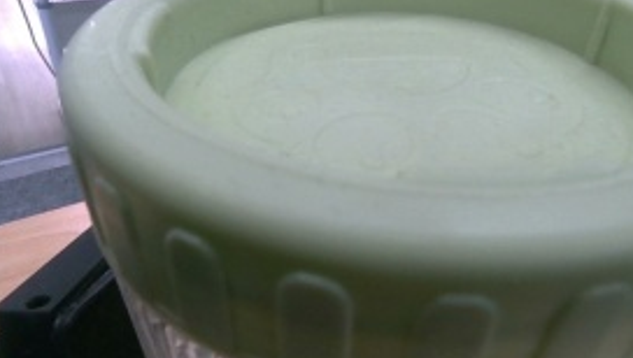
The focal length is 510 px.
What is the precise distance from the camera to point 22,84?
6.472ft

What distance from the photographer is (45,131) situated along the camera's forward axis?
1681mm

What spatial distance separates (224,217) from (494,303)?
0.023 metres

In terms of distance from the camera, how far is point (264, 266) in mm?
42

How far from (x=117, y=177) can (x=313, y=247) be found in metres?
0.020

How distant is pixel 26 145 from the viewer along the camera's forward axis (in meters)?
1.614

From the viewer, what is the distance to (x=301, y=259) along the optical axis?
0.133 ft

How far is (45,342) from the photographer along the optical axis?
6.5 cm

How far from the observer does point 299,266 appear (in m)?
0.041

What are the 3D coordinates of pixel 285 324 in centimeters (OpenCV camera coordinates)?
(-0.3, 1.3, 4.5)

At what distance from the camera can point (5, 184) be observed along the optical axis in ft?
4.776

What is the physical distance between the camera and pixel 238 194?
43 mm

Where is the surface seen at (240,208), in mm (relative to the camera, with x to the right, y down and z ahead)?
(-6, 2, 42)

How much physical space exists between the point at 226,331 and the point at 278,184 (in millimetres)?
16

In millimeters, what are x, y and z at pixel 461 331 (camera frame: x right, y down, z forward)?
(12, 13, 42)

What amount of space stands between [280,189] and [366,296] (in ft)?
0.037

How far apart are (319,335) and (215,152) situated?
0.019 meters

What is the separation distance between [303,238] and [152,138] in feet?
0.060
